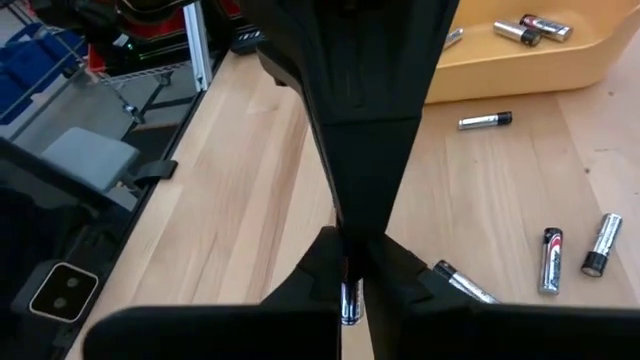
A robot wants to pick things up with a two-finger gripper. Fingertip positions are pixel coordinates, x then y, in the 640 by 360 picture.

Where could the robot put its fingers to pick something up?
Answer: [[549, 323], [551, 209]]

